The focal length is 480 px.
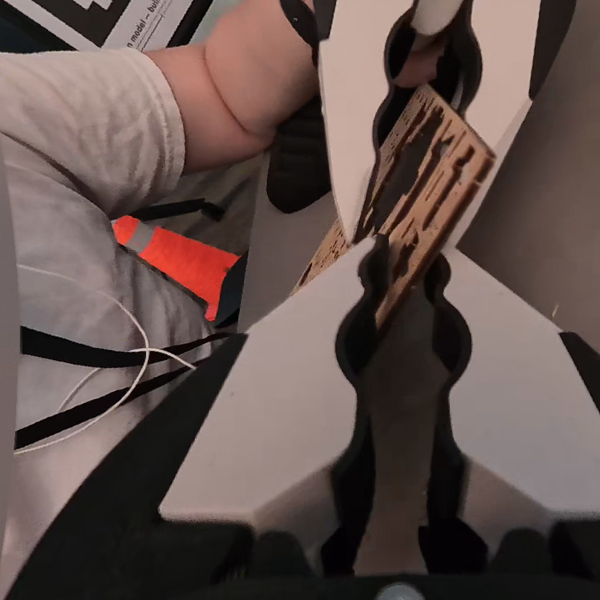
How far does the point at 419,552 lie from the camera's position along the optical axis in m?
0.178

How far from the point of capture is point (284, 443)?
3.00 inches

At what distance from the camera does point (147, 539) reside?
68mm

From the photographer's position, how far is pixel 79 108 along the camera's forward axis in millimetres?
353

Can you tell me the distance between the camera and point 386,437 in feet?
0.698

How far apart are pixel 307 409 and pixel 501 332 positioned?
4.0 cm

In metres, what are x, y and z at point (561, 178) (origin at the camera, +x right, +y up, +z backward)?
(0.115, 0.053, -0.189)

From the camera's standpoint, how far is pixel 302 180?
344mm

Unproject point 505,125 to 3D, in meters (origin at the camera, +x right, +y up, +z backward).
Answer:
(0.071, 0.059, -0.151)

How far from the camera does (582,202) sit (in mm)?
176

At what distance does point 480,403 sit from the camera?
2.97 inches

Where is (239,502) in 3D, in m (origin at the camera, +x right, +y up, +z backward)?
(-0.007, -0.027, -0.070)

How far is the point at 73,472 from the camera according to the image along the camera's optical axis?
31.5 centimetres
